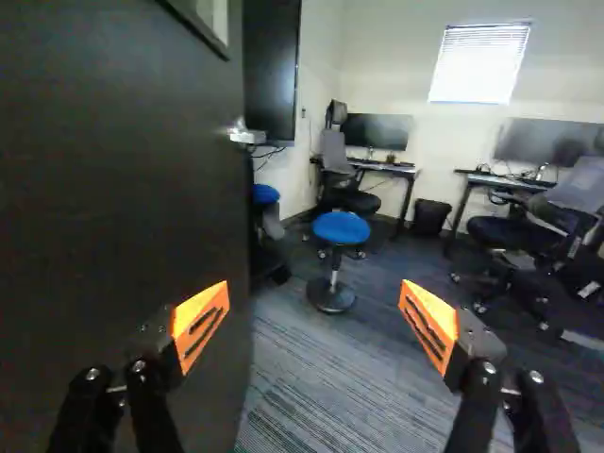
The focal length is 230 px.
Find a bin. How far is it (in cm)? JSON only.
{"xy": [431, 218], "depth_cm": 256.7}
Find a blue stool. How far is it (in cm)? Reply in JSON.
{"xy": [341, 228], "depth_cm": 123.2}
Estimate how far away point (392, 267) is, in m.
1.97
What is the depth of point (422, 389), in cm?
100.9
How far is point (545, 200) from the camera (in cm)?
144.8
